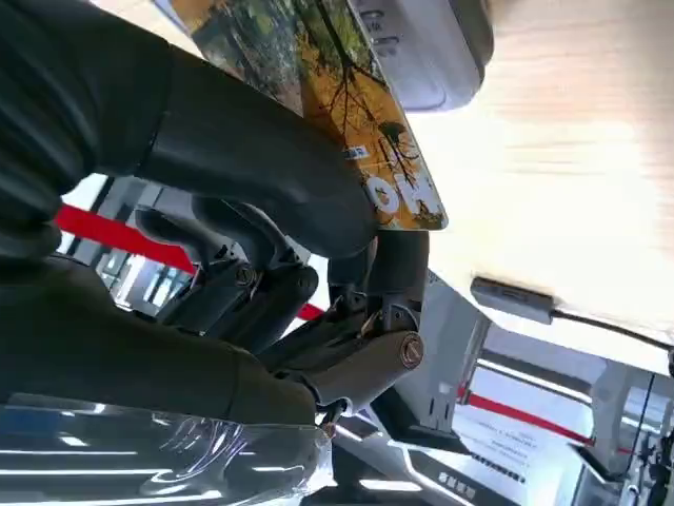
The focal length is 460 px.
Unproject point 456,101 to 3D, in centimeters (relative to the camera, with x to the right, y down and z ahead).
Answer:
(3.4, -4.3, 12.8)

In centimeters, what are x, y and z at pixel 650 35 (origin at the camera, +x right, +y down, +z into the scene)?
(8.1, -5.6, 11.0)

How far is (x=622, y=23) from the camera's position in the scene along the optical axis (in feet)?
0.364

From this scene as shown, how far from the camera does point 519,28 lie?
128 millimetres

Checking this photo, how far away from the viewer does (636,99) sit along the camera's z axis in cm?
13.3

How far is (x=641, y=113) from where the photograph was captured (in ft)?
0.450

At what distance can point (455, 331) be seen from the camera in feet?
4.690

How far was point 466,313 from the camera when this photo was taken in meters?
1.465

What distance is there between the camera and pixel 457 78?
122mm

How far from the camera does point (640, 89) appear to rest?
0.128 meters

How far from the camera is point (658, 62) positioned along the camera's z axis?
0.384 feet

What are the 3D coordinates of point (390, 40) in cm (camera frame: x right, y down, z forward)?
(1.4, -5.4, 11.5)
